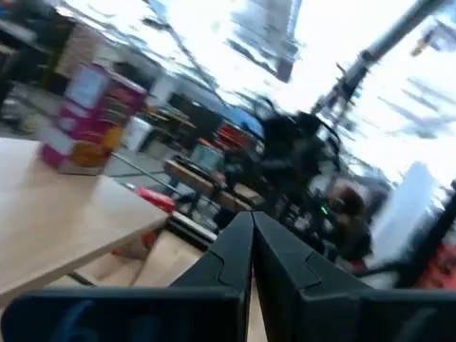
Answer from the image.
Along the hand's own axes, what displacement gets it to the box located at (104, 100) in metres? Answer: 0.148 m left, 0.016 m up and 0.251 m forward
